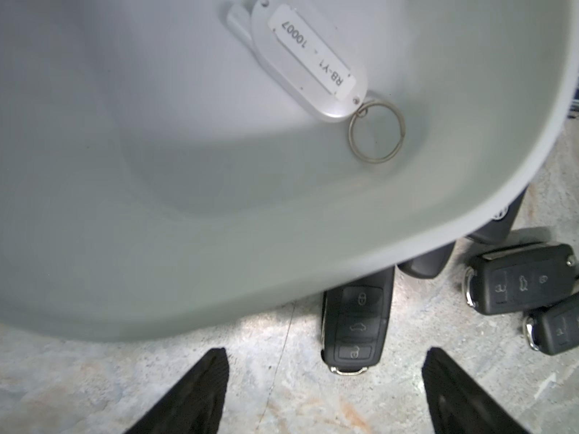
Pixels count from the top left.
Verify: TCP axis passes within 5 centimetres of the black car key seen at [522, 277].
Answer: no
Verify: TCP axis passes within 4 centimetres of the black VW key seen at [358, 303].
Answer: yes
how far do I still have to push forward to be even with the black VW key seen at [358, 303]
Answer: 2.7 centimetres
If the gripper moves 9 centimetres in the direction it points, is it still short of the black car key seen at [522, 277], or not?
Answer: no
